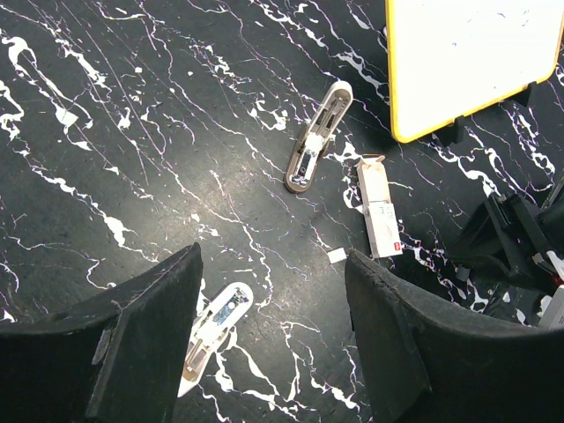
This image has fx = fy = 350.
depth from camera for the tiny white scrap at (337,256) 35.3 cm
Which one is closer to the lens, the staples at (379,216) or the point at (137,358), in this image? The point at (137,358)
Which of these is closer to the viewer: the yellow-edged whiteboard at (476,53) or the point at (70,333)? The point at (70,333)
